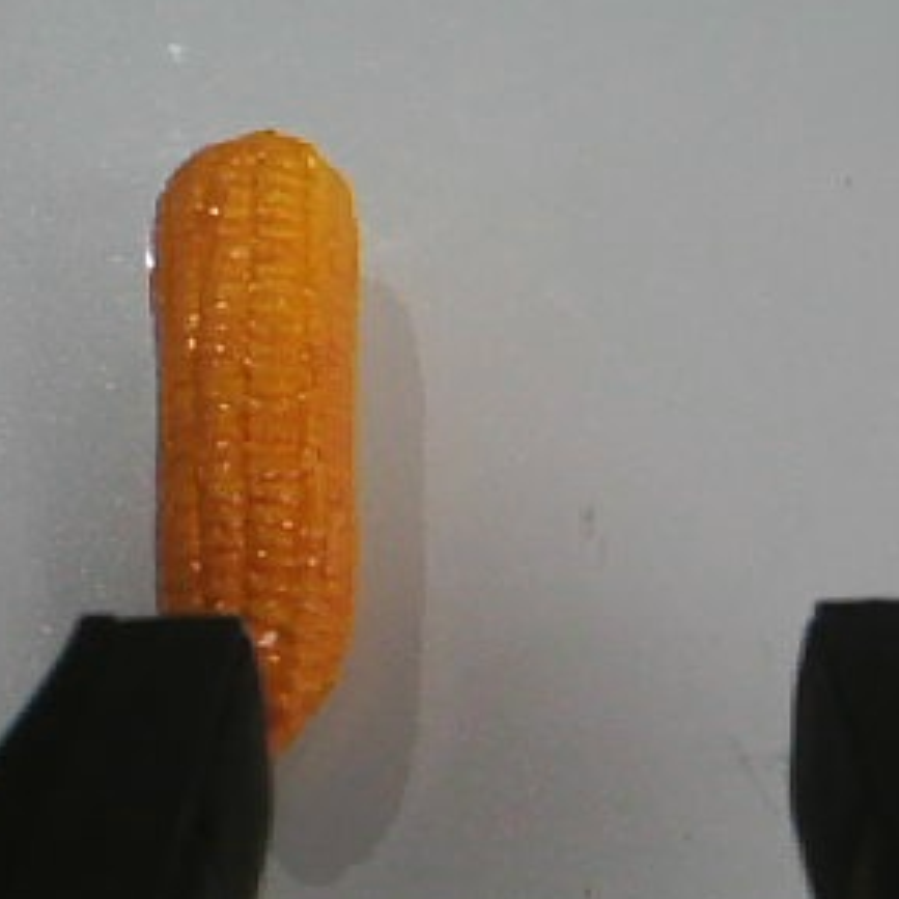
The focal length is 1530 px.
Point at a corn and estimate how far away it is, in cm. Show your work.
Pixel: (259, 231)
Edge pixels: (160, 440), (353, 440)
Apparent size = 353 - 160 = 193 px
Actual size ≈ 3.8 cm
Depth = focal length * actual size / apparent size = 1530 * 3.8 / 193 = 30.1 cm
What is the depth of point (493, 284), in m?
0.361
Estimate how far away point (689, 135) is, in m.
0.377
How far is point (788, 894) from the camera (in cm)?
29.6
